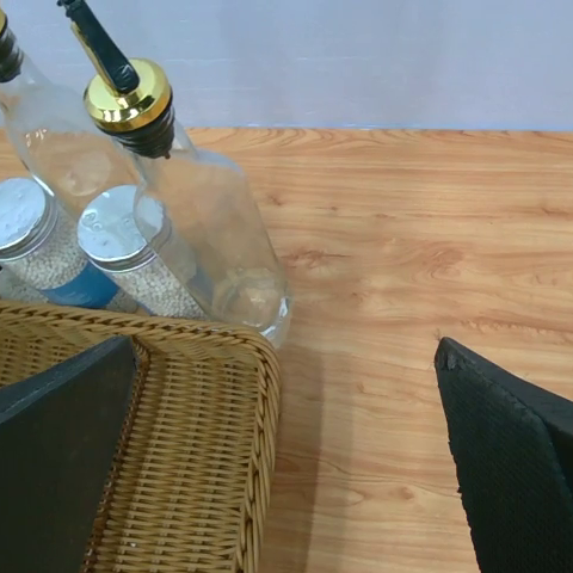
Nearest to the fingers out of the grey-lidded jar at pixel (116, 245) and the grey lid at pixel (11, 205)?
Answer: the grey-lidded jar
